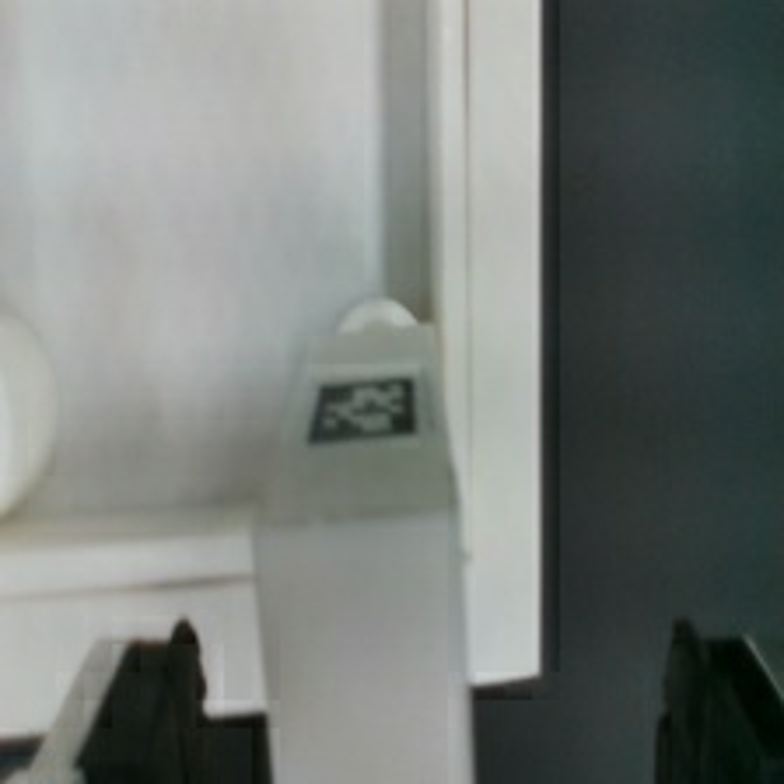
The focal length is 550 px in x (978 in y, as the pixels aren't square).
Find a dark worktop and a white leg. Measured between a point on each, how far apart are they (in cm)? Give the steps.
Dark worktop: pixel (666, 281), depth: about 19.3 cm
White leg: pixel (365, 526), depth: about 8.2 cm
Gap across the image: about 10.4 cm
Depth gap = 19.3 - 8.2 = 11.1 cm
Distance = sqrt(gap across the image^2 + depth gap^2) = sqrt(10.4^2 + 11.1^2) = 15.2 cm
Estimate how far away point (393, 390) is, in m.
0.114
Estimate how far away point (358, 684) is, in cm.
8.4
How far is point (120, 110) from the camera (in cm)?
16.9
